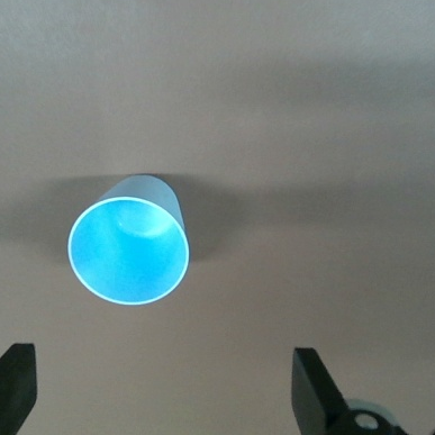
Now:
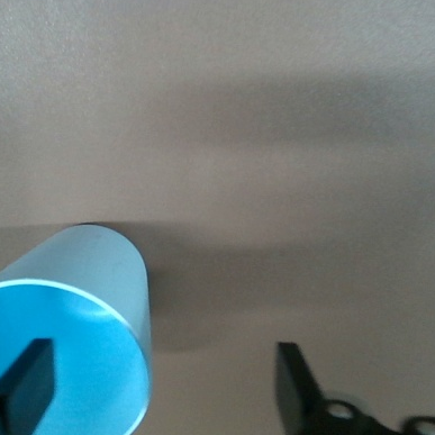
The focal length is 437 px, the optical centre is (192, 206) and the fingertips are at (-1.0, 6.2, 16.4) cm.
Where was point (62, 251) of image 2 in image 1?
[137, 187]
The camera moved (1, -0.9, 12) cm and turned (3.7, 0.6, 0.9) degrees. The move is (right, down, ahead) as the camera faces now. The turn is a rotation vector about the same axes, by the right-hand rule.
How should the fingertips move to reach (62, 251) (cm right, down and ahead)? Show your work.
In image 1: (137, 187)
Lens distortion: small
Corrected for the turn = (137, 187) rotated by (-3.7, -0.6, -0.9) degrees = (132, 216)
Shift in x = 132 - 62 = 70 px
Pixels from centre = 132 - 192 = -60 px
Depth = (focal length × move right - pixels from centre × move ahead) / shift = (437 × 1 - (-60) × 12) / 70 = (437 - (-720)) / 70 = 1157 / 70 = 16.5 cm
Right of the camera = (x - centre x) × depth / focal length = (62 - 192) × 16.5 / 437 = -4.9 cm
Down from the camera = (y - centre y) × depth / focal length = (251 - 206) × 16.5 / 437 = 1.7 cm
From the fingertips = (right, down, depth) - fingertips = (-4.9, 1.7, 16.5) - (-1.0, 6.2, 16.4) = (-3.9, -4.5, 0.1) cm
Between the fingers? no
